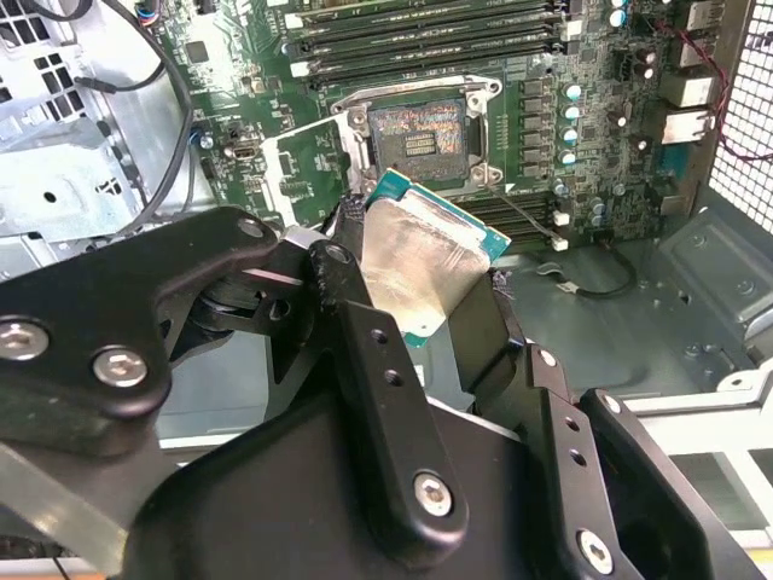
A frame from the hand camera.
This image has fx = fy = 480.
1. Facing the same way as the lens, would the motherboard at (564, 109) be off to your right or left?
right
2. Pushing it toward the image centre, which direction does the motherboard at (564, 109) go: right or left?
left
